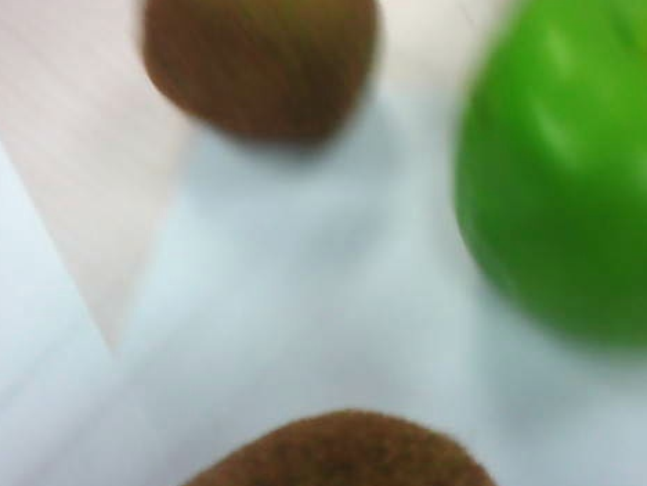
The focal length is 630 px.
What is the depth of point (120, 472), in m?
0.162
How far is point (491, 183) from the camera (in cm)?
12.1
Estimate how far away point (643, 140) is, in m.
0.106
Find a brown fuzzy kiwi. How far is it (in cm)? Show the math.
Position in the image: (259, 42)
Endpoints: (143, 47), (373, 47)
Apparent size = 373 − 143 = 230 px
True size ≈ 6.6 cm
Distance = focal length × true size / apparent size = 630 × 6.6 / 230 = 18.1 cm
